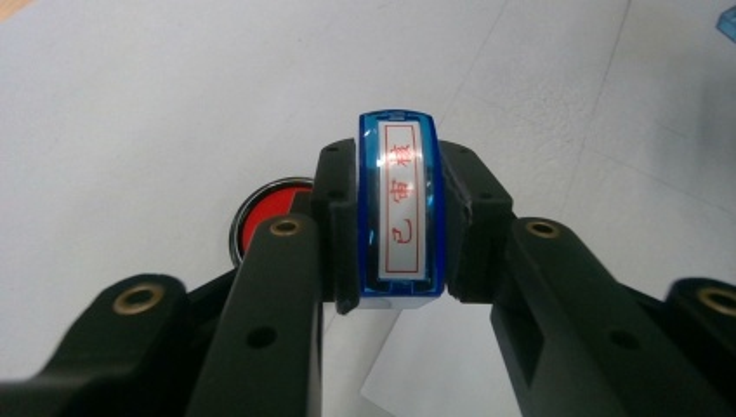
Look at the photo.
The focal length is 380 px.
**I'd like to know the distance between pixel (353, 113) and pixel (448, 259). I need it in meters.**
0.172m.

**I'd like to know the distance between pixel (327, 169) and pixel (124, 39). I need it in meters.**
0.251m.

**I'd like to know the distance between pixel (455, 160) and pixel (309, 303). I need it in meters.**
0.062m.

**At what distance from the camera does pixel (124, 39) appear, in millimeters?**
260mm.

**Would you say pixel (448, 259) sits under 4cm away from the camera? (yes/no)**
No.

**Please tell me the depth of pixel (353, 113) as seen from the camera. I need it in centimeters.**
24.7cm.

